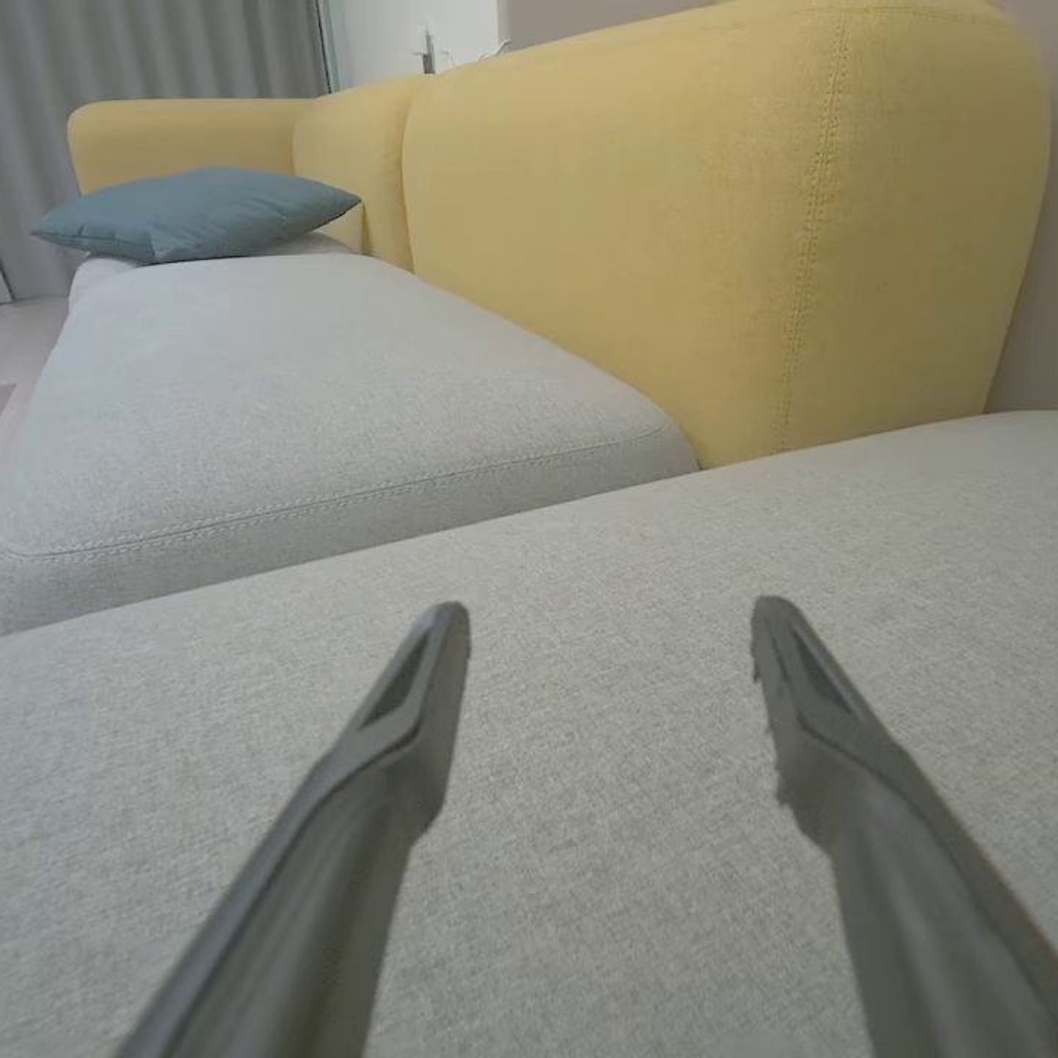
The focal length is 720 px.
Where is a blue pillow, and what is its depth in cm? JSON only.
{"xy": [197, 215], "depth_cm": 133.8}
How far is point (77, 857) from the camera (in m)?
0.196
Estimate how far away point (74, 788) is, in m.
0.218
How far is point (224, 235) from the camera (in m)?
1.350
